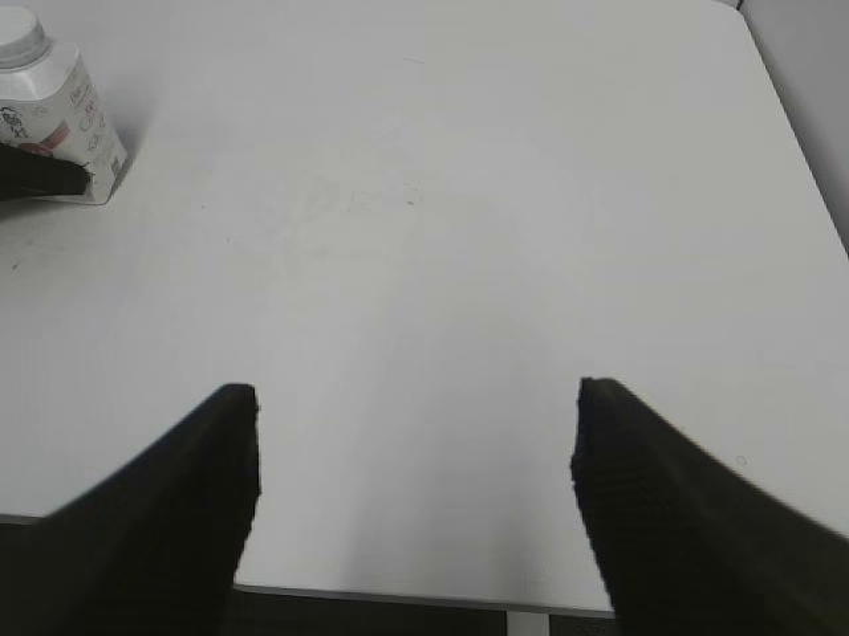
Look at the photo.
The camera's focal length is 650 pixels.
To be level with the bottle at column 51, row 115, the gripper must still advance 0.303 meters.
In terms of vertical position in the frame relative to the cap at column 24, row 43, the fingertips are further down.
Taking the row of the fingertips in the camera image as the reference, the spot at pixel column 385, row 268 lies above it.
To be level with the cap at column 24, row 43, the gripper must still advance 0.293 meters.
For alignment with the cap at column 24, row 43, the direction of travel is left.
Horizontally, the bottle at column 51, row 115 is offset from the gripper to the left.
